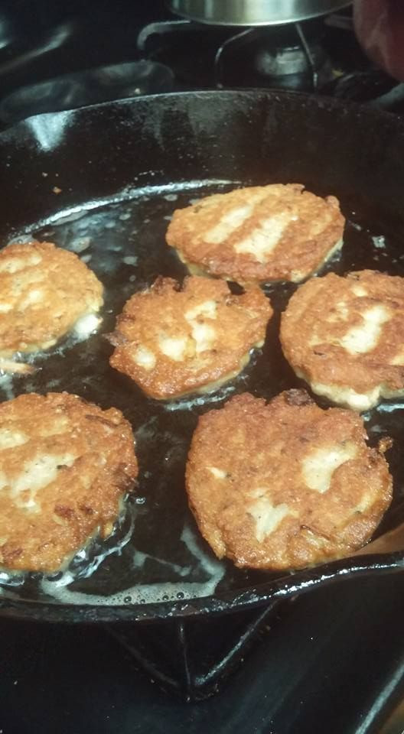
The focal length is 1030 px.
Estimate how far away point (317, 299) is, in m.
0.478
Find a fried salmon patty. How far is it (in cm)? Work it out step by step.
Pixel: (285, 482)
Edges: (187, 466), (391, 497)
Size in pixels = sqrt((391 - 187)**2 + (497 - 466)**2) = 206 px
Real size ~ 8.2 cm
Distance = focal length * real size / size in pixels = 1030 * 8.2 / 206 = 41.0 cm
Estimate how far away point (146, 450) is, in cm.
43.7
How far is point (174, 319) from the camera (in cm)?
47.7
